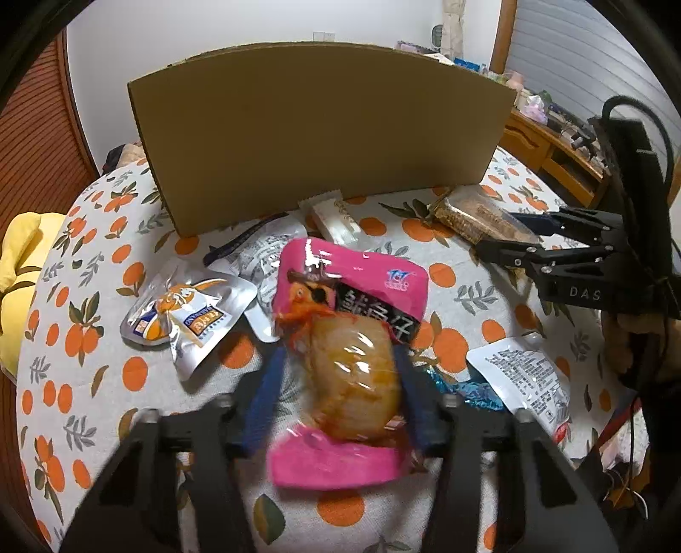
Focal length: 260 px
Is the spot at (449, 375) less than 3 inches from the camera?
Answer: nope
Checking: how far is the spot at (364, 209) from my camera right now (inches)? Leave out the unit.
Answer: 7.9
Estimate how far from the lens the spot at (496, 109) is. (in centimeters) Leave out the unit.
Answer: 16.8
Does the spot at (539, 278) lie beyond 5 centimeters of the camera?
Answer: yep
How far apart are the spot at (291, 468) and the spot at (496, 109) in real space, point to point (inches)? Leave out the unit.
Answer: 11.5
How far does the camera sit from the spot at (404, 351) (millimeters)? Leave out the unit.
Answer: 109
